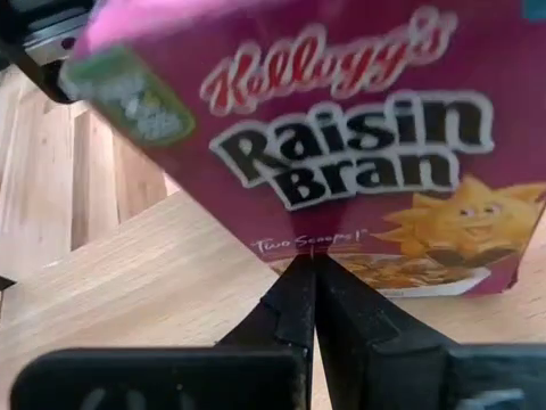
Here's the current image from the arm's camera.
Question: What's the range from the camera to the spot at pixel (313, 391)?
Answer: around 5.2 in

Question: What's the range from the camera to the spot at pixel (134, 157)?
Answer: around 12.6 in

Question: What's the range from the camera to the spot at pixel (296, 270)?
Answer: around 3.6 in

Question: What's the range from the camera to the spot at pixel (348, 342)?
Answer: around 2.7 in

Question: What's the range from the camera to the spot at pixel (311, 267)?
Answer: around 3.7 in

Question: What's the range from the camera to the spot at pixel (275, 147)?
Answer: around 2.6 in

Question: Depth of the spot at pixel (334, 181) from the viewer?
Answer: around 2.9 in

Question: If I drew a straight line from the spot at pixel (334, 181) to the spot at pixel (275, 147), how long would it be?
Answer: around 0.6 in

